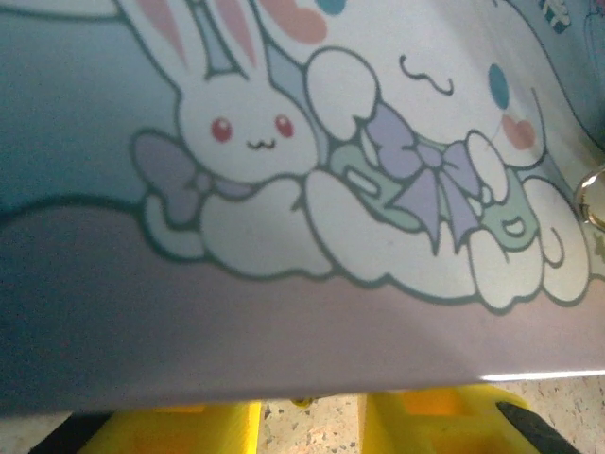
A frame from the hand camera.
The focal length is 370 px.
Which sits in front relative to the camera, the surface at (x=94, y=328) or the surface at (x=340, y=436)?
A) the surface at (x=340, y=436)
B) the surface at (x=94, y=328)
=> B) the surface at (x=94, y=328)
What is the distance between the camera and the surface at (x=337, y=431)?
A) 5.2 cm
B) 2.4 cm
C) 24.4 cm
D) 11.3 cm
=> D) 11.3 cm
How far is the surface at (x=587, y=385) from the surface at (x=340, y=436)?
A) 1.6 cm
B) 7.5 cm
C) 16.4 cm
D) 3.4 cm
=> C) 16.4 cm
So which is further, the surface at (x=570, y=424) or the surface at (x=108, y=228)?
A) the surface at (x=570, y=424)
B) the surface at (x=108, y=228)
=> A) the surface at (x=570, y=424)
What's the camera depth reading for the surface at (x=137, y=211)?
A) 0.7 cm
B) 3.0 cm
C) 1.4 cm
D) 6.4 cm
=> B) 3.0 cm
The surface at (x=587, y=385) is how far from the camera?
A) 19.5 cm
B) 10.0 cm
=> A) 19.5 cm
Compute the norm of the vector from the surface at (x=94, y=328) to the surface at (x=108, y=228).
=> 0.8 cm.
